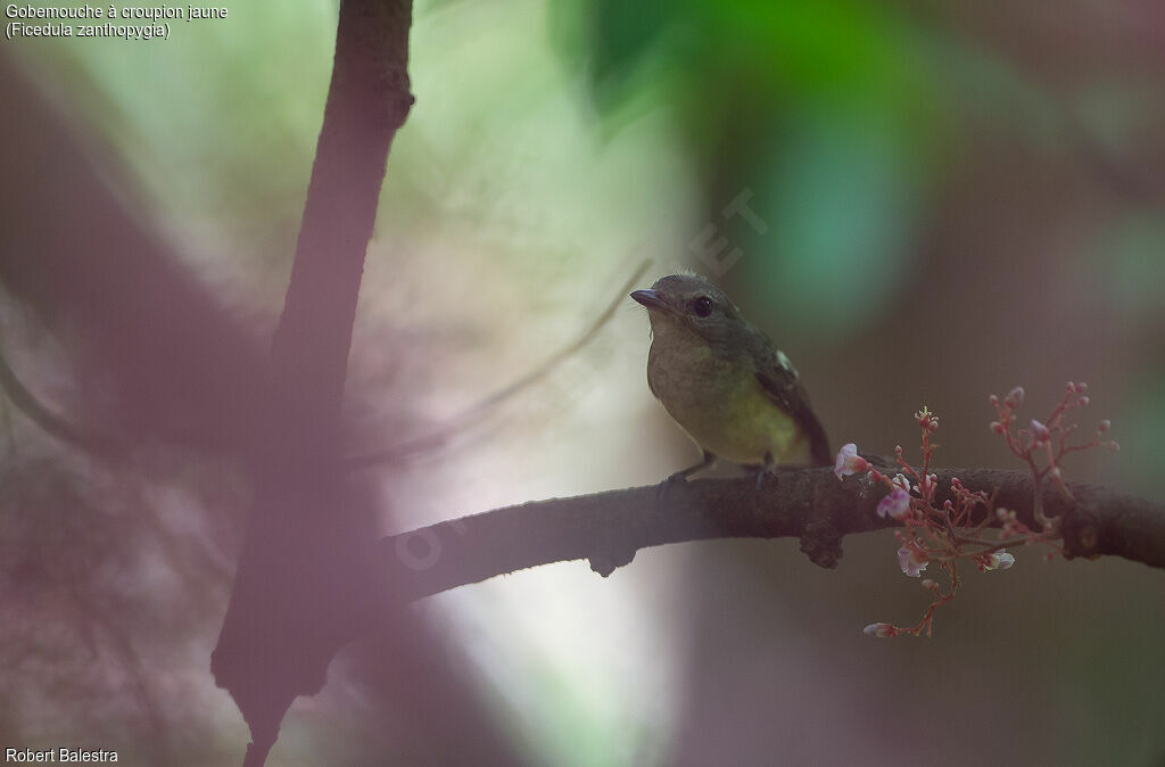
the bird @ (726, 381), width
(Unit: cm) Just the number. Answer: 5.4
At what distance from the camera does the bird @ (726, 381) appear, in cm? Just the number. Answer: 43.4
